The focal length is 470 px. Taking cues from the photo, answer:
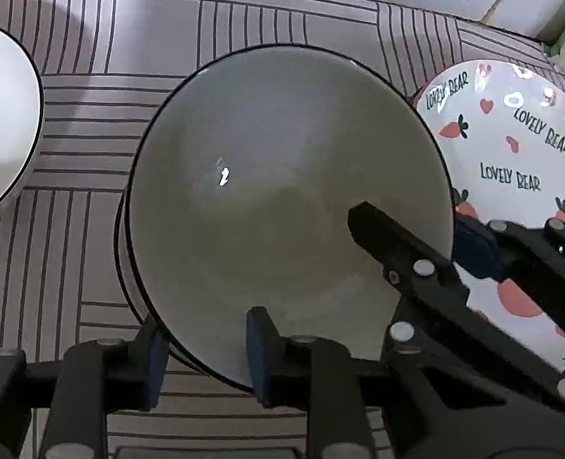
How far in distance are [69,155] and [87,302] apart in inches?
3.22

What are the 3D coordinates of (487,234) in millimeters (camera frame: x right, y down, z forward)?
(76, 3, 161)

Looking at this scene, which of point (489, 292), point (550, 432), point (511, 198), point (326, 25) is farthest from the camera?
point (326, 25)

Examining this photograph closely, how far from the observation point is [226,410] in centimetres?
21.2

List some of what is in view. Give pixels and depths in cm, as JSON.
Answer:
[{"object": "table", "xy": [86, 29], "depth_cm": 25.6}]

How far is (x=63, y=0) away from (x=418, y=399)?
0.30 metres

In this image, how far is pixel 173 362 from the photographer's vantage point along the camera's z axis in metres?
0.21

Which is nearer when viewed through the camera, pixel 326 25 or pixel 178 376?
pixel 178 376

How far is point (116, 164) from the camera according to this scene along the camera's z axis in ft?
0.78

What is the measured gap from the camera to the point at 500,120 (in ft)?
0.90

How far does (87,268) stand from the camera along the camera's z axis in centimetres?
21.8

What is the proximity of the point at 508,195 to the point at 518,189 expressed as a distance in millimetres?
11

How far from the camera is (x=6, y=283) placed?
0.20m

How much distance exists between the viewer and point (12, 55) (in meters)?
0.18

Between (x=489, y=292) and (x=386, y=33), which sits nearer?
(x=489, y=292)

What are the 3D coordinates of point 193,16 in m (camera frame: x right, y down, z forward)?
(-0.053, -0.137, 0.276)

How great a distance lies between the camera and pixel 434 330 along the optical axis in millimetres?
130

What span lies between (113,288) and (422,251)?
0.479ft
